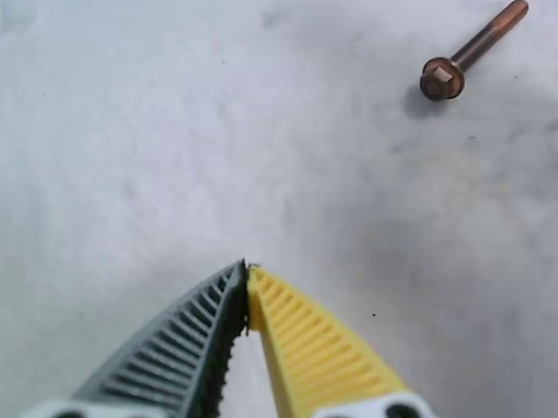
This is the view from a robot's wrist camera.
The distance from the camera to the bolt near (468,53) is 18.6 centimetres.
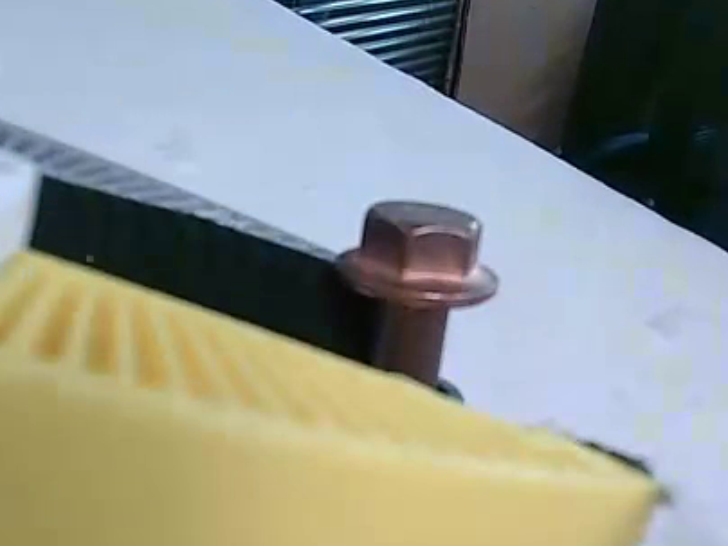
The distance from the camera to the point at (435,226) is 9.4 centimetres.
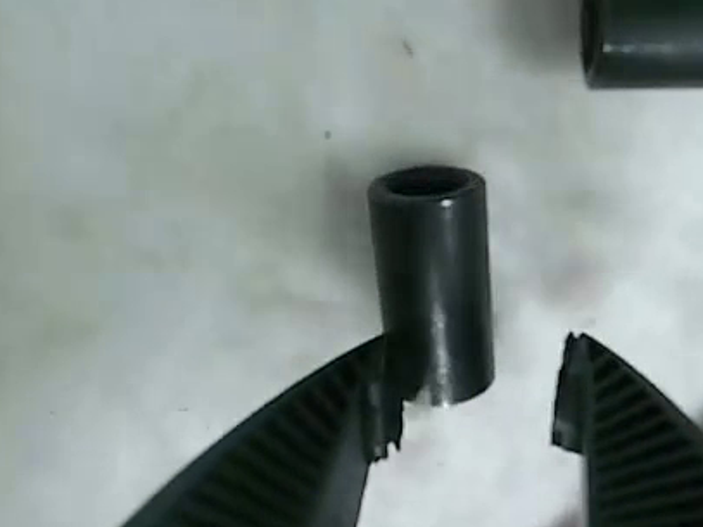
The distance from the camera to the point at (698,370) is 12.2 centimetres.
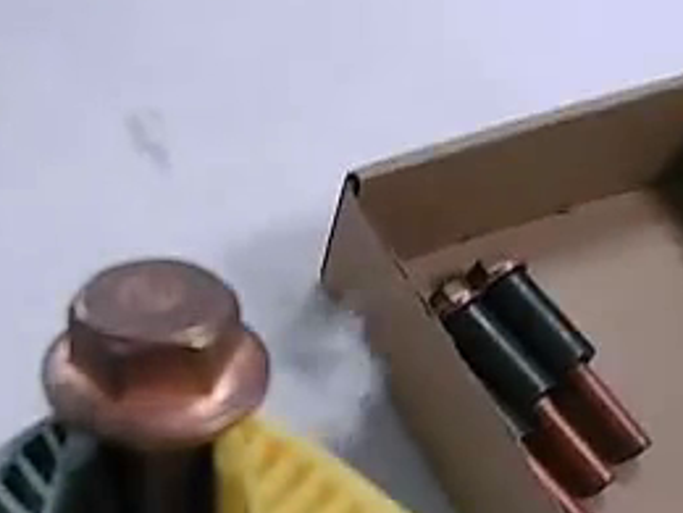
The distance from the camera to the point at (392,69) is 44.8 centimetres.
